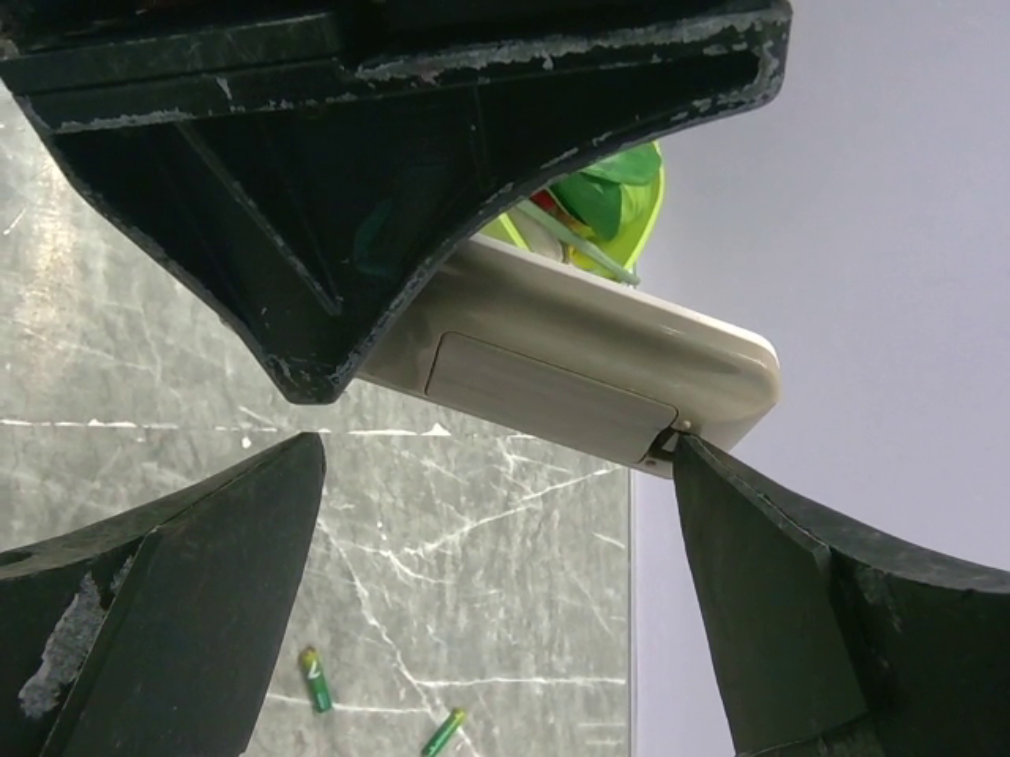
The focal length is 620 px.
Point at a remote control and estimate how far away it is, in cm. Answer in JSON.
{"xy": [630, 355], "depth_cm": 13.6}
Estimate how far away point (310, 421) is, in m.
0.430
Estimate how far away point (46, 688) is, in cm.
6.6
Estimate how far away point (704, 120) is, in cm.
7.5
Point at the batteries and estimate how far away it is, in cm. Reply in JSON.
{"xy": [317, 680], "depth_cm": 41.3}
